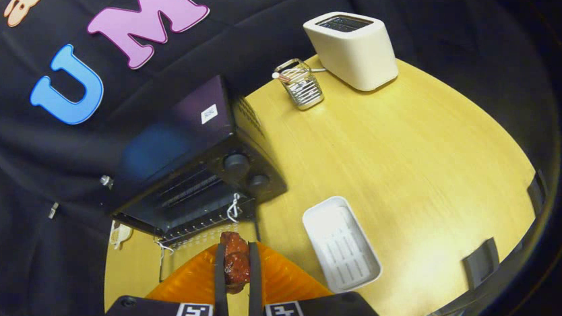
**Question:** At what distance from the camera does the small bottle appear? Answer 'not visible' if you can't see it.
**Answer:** not visible

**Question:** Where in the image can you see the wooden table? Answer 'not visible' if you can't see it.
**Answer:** x=403, y=161

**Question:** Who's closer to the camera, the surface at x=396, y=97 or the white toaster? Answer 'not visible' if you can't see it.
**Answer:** The white toaster.

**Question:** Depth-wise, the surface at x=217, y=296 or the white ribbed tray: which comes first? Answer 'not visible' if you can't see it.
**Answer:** The surface at x=217, y=296.

